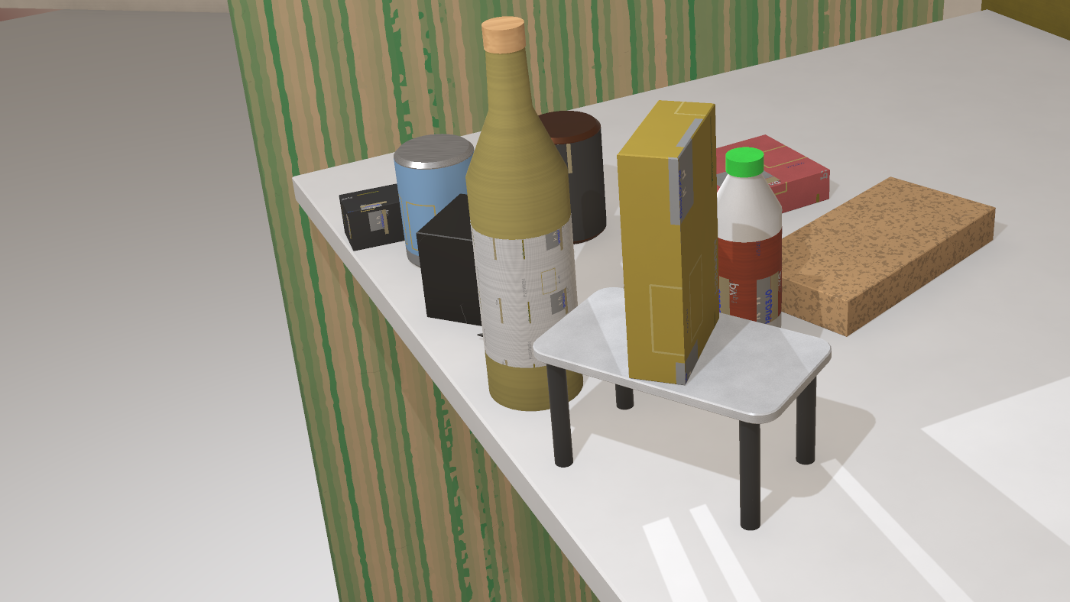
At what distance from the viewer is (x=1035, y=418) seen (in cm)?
106.3

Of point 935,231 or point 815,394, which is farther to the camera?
point 935,231

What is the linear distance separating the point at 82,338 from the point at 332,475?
1456 mm

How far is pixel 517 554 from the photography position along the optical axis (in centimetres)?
207.4

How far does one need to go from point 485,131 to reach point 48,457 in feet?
6.450

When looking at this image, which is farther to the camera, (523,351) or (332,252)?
(332,252)

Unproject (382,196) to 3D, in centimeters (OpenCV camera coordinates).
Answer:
(-14.8, -10.1, 139.7)

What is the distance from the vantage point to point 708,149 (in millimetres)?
947

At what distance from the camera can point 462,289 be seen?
1.236 m

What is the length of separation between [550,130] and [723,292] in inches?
10.20

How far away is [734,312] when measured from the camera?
117.7 centimetres

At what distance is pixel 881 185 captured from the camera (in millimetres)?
1351

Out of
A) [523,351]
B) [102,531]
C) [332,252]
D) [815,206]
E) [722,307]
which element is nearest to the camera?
[523,351]

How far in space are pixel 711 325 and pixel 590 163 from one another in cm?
36.3

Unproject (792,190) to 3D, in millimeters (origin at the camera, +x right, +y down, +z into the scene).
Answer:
(247, -106, 1385)

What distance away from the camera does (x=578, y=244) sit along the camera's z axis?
4.488 ft

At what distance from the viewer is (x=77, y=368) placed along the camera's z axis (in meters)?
3.030
